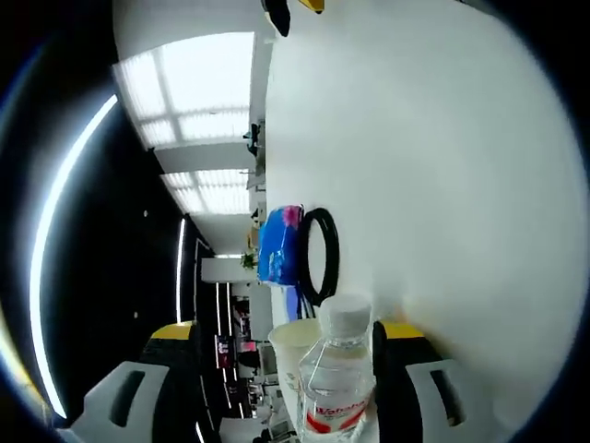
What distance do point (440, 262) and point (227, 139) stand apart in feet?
9.889

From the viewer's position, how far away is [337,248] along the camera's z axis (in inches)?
7.65

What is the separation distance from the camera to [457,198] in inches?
2.44

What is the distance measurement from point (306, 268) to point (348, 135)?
8.09 inches

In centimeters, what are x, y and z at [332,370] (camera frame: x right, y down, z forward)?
(2.7, 9.0, 10.5)

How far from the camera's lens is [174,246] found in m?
3.952

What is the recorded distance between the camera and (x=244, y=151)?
2.809 m

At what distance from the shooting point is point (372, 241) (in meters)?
0.135

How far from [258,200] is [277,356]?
3.878 metres

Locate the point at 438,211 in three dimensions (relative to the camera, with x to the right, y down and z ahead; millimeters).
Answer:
(71, -11, 75)

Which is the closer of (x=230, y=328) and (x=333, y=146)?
(x=333, y=146)

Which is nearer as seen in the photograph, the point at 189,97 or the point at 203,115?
the point at 189,97

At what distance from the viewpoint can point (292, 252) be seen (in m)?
0.315

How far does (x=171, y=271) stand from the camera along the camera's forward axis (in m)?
3.694

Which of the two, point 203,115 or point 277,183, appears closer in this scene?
point 277,183

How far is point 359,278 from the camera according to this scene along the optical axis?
153 millimetres

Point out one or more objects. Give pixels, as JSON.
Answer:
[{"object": "water bottle", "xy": [337, 374]}]

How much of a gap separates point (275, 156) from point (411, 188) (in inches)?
30.10
